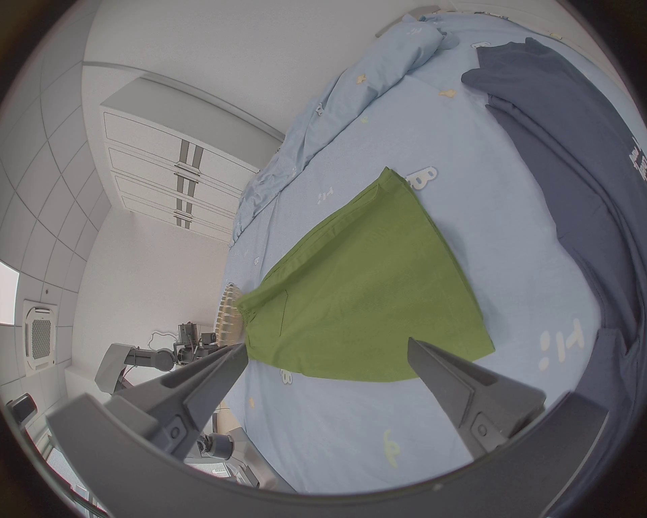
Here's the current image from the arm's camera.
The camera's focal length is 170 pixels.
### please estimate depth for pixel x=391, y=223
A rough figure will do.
About 22 cm

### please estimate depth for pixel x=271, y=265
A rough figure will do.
About 52 cm

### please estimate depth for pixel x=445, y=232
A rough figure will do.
About 17 cm

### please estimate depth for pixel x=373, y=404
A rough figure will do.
About 17 cm

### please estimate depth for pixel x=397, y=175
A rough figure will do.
About 22 cm

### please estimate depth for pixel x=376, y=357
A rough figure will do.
About 18 cm

